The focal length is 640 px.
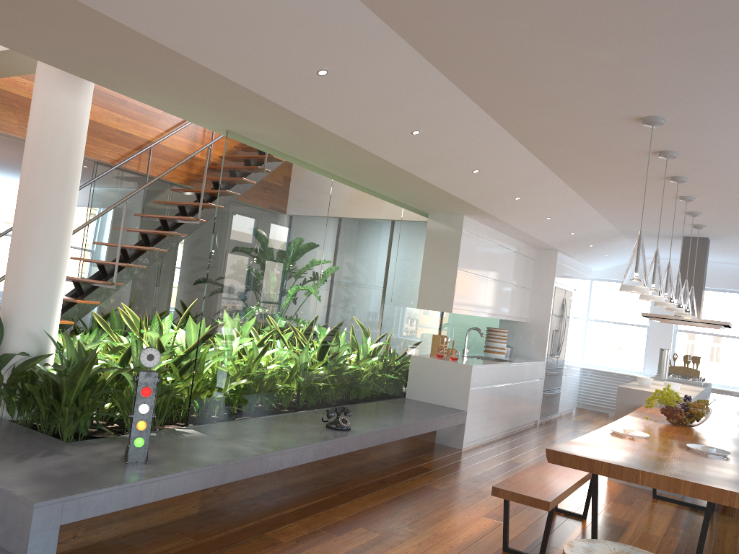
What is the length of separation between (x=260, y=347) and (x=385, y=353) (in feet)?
5.93

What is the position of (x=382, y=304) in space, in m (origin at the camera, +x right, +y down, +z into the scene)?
(0.12, 0.26, 5.95)

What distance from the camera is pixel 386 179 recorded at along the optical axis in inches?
198

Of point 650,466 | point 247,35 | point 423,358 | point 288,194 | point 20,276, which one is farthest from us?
point 423,358

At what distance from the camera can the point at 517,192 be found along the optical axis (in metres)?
5.59

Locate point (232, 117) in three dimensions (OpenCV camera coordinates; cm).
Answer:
(-80, -94, 376)

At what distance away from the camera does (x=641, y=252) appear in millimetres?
3572

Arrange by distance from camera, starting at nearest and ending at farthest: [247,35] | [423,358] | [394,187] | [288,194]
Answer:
[247,35], [288,194], [394,187], [423,358]

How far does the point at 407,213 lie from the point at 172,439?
3327 mm

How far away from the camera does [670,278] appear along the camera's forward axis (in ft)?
15.8

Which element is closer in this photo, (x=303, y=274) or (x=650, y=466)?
(x=650, y=466)

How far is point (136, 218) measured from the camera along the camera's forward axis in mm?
6456

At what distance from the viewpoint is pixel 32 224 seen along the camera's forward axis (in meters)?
3.78

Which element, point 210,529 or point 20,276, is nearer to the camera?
point 210,529

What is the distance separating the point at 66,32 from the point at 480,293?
5.04 meters

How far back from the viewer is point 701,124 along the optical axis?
3.61 metres

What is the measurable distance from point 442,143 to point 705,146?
5.36 feet

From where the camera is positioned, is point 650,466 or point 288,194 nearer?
point 650,466

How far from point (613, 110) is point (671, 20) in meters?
1.11

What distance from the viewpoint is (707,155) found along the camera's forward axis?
4.19 m

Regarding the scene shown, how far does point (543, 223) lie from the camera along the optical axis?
6.78 metres

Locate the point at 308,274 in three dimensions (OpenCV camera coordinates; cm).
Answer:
(-47, -2, 493)

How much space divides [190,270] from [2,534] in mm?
4759
